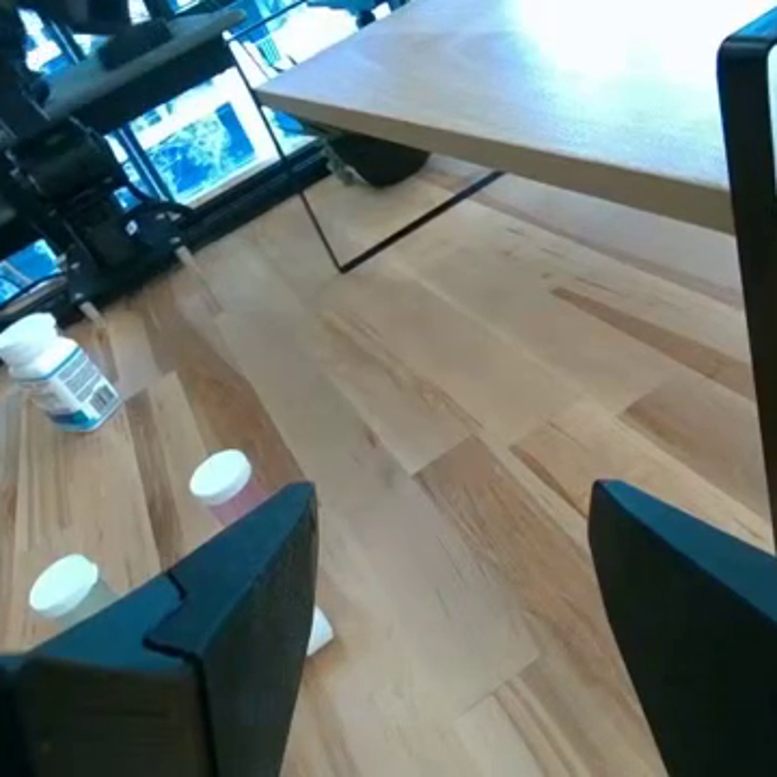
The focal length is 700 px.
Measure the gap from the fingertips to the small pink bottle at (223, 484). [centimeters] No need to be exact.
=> 20 cm
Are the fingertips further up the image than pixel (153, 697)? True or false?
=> true
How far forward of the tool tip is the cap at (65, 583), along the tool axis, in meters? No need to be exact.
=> 0.14 m
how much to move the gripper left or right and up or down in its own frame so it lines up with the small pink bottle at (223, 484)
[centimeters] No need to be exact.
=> left 8 cm; down 8 cm
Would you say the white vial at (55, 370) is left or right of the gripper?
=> left
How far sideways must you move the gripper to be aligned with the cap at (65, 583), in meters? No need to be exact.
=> left 0.15 m
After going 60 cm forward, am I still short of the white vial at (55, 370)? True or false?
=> false
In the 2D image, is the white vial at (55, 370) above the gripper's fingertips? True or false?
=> true
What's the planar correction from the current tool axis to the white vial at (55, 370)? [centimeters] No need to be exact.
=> left 24 cm; down 10 cm
